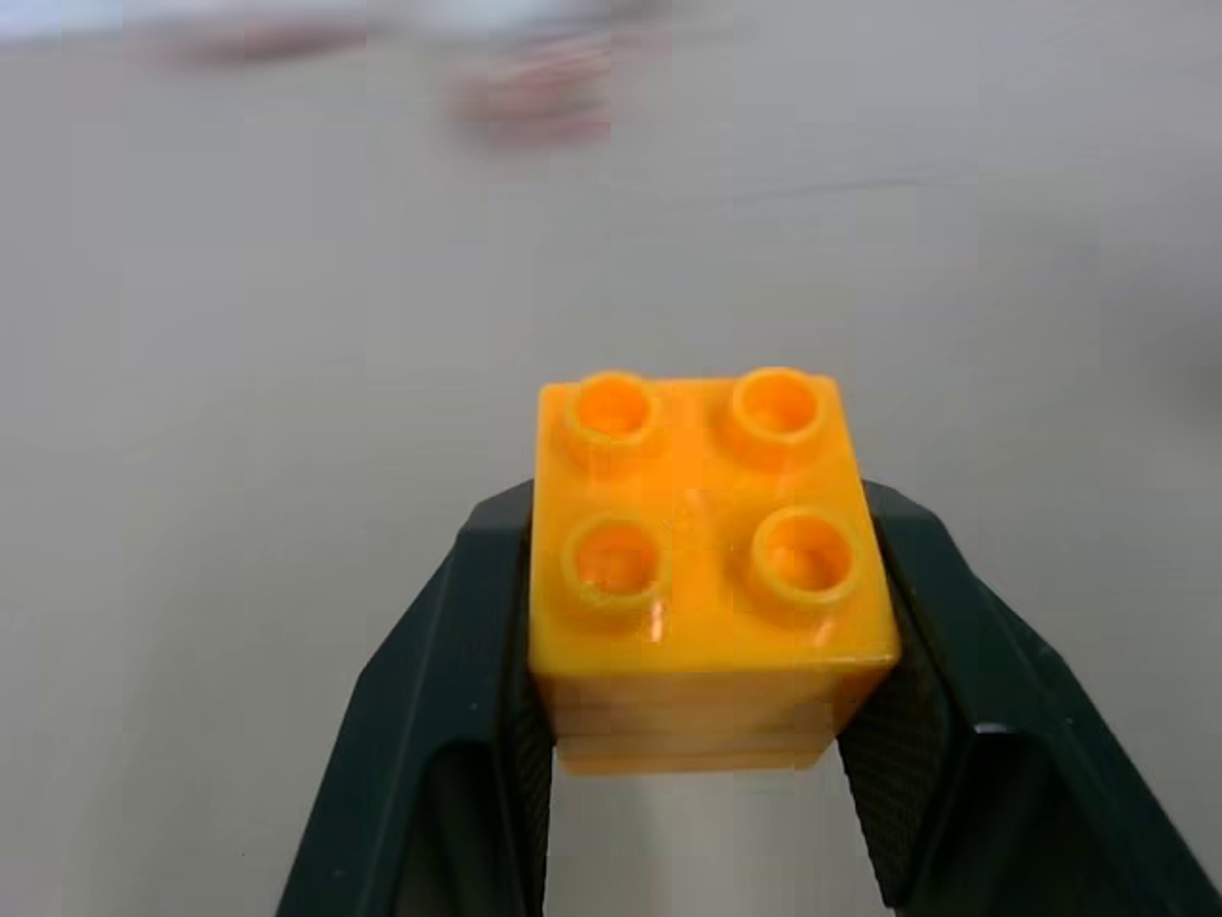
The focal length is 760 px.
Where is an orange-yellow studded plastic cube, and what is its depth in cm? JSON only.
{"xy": [715, 625], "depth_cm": 6.6}
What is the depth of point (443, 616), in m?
0.066
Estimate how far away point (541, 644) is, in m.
0.066
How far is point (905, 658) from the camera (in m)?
0.064
